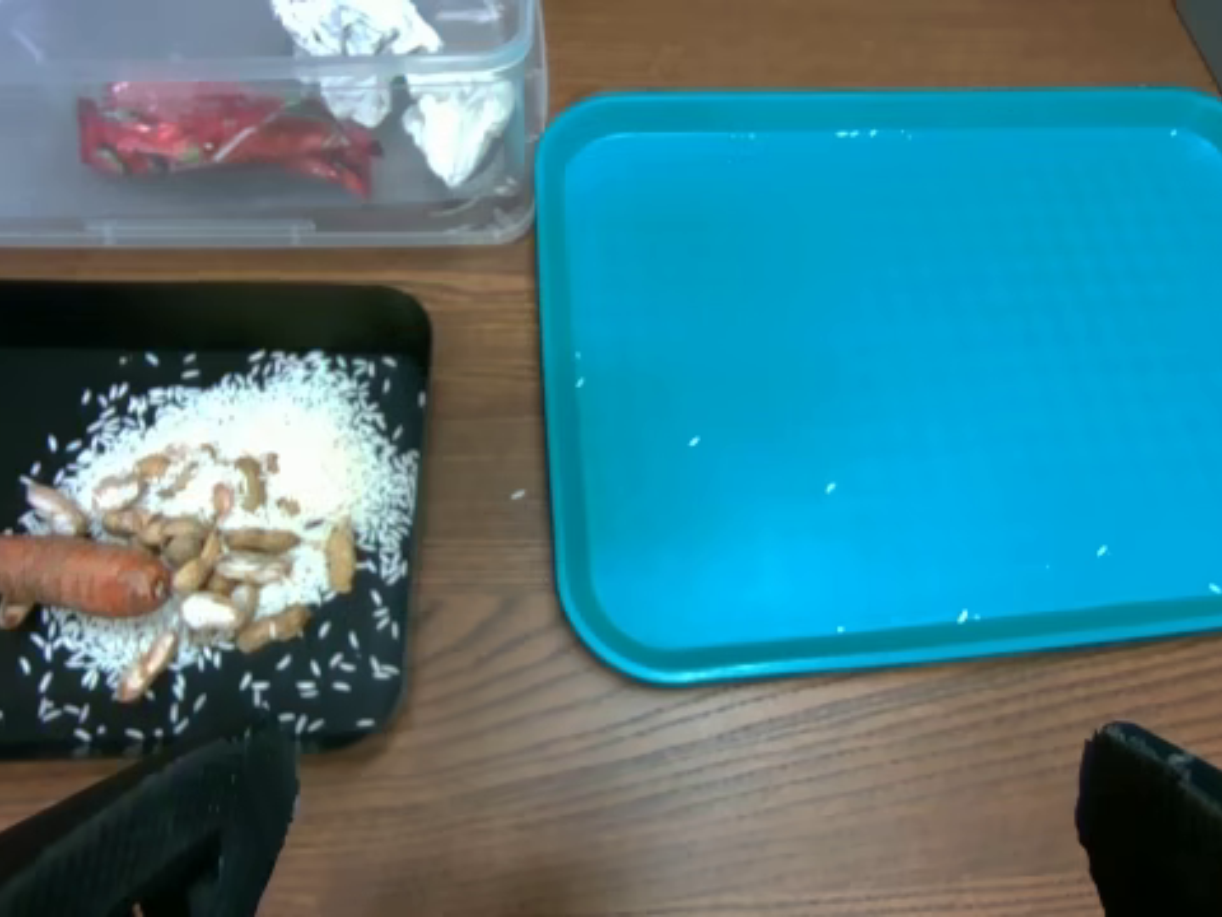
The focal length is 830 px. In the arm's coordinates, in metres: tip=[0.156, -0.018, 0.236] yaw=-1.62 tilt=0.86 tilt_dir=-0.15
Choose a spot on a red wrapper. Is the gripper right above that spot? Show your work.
Red wrapper: at (164, 128)
Going straight down, the gripper lands at: (616, 789)
Error right in the image ≈ -0.195 m
Error up in the image ≈ 0.248 m
Image right, in the arm's axes = (cos(yaw), sin(yaw)) = (cos(-1.62), sin(-1.62)) = (-0.049, -0.999)
Image up, in the arm's axes = (-sin(yaw), cos(yaw)) = (0.999, -0.049)
Move = error right · image right + error up · image up = -0.195 · (-0.049, -0.999) + 0.248 · (0.999, -0.049) = (0.257, 0.183) m
Goal = tip + move = (0.156, -0.018) + (0.257, 0.183) = (0.413, 0.165) m
Length of the move = √(0.257² + 0.183²) = 0.315 m
Lined up (within 0.02 m)? 0.315 ≥ 0.02, so no
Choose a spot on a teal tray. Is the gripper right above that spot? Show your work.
Teal tray: at (973, 416)
Going straight down, the gripper lands at: (616, 789)
Error right in the image ≈ 0.164 m
Error up in the image ≈ 0.166 m
Image right, in the arm's axes = (cos(yaw), sin(yaw)) = (cos(-1.62), sin(-1.62)) = (-0.049, -0.999)
Image up, in the arm's axes = (-sin(yaw), cos(yaw)) = (0.999, -0.049)
Move = error right · image right + error up · image up = 0.164 · (-0.049, -0.999) + 0.166 · (0.999, -0.049) = (0.158, -0.172) m
Goal = tip + move = (0.156, -0.018) + (0.158, -0.172) = (0.314, -0.190) m
Length of the move = √(0.158² + (-0.172)²) = 0.234 m
Lined up (within 0.02 m)? 0.234 ≥ 0.02, so no
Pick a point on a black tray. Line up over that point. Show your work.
Black tray: at (57, 332)
Going straight down, the gripper lands at: (616, 789)
Error right in the image ≈ -0.248 m
Error up in the image ≈ 0.180 m
Image right, in the arm's axes = (cos(yaw), sin(yaw)) = (cos(-1.62), sin(-1.62)) = (-0.049, -0.999)
Image up, in the arm's axes = (-sin(yaw), cos(yaw)) = (0.999, -0.049)
Move = error right · image right + error up · image up = -0.248 · (-0.049, -0.999) + 0.180 · (0.999, -0.049) = (0.192, 0.239) m
Goal = tip + move = (0.156, -0.018) + (0.192, 0.239) = (0.348, 0.221) m
Length of the move = √(0.192² + 0.239²) = 0.307 m
Lined up already (within 0.02 m)? 0.307 ≥ 0.02, so no
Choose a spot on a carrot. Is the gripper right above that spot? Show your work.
Carrot: at (80, 574)
Going straight down, the gripper lands at: (616, 789)
Error right in the image ≈ -0.200 m
Error up in the image ≈ 0.070 m
Image right, in the arm's axes = (cos(yaw), sin(yaw)) = (cos(-1.62), sin(-1.62)) = (-0.049, -0.999)
Image up, in the arm's axes = (-sin(yaw), cos(yaw)) = (0.999, -0.049)
Move = error right · image right + error up · image up = -0.200 · (-0.049, -0.999) + 0.070 · (0.999, -0.049) = (0.080, 0.196) m
Goal = tip + move = (0.156, -0.018) + (0.080, 0.196) = (0.236, 0.178) m
Length of the move = √(0.080² + 0.196²) = 0.212 m
Lined up (within 0.02 m)? 0.212 ≥ 0.02, so no
